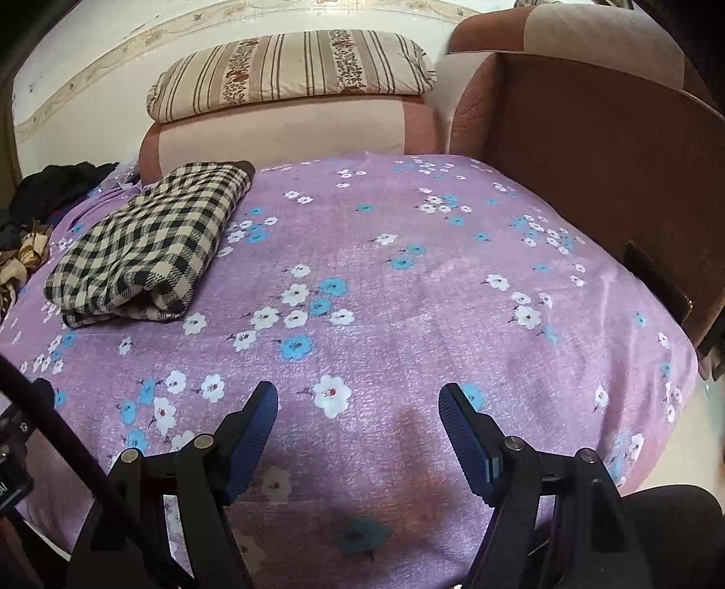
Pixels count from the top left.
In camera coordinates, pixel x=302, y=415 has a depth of 152 millimeters.
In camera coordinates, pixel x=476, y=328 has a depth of 200 millimeters.
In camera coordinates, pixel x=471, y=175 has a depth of 499 millimeters.
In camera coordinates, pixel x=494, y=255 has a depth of 277 millimeters.
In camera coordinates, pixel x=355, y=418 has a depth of 152 millimeters.
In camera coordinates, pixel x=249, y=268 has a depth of 266 millimeters.
